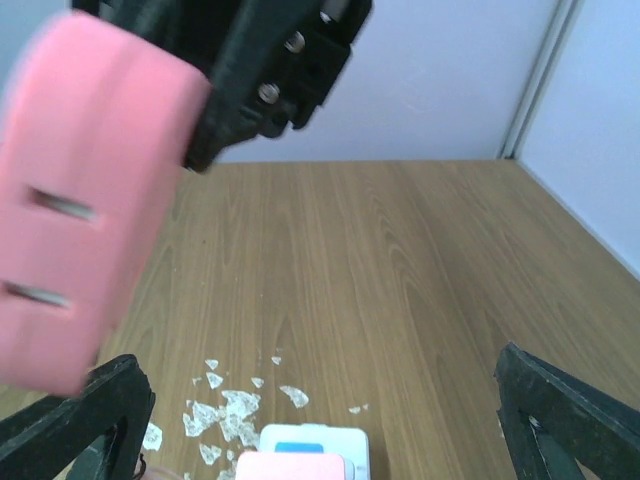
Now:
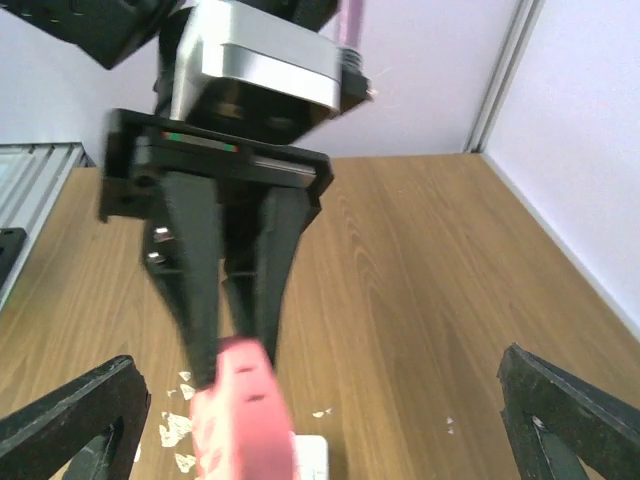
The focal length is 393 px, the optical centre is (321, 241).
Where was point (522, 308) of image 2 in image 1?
[573, 309]
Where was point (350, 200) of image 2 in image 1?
[382, 199]
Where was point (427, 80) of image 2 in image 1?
[461, 84]
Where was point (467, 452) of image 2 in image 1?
hidden
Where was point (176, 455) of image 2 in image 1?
[200, 445]
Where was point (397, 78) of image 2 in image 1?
[430, 81]
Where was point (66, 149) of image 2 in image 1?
hidden
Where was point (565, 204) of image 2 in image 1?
[612, 205]
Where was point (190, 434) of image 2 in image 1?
[216, 424]
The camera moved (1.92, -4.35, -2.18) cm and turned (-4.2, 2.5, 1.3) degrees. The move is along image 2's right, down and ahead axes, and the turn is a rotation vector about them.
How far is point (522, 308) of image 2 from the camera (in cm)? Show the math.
Same point in image 1: (573, 309)
Lens distortion: small
Without the rotation = (573, 309) rotated by (4.2, -2.5, -1.3) degrees = (548, 273)
Parallax in y = 273 − 308 = -35 px
Pixels from centre = 273 − 241 = 32 px
Depth = (focal length × move down − pixels from centre × move ahead) / parallax = (393 × (-4.35) − 32 × (-2.18)) / (-35) = (-1709.55 − (-69.76)) / (-35) = -1639.79 / (-35) = 46.9 cm
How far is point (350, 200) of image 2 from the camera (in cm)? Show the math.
Same point in image 1: (382, 199)
Lens distortion: small
Without the rotation = (382, 199) rotated by (4.2, -2.5, -1.3) degrees = (364, 169)
Parallax in y = 169 − 200 = -31 px
Pixels from centre = 169 − 241 = -72 px
Depth = (focal length × move down − pixels from centre × move ahead) / parallax = (393 × (-4.35) − (-72) × (-2.18)) / (-31) = (-1709.55 − 156.96) / (-31) = -1866.51 / (-31) = 60.2 cm
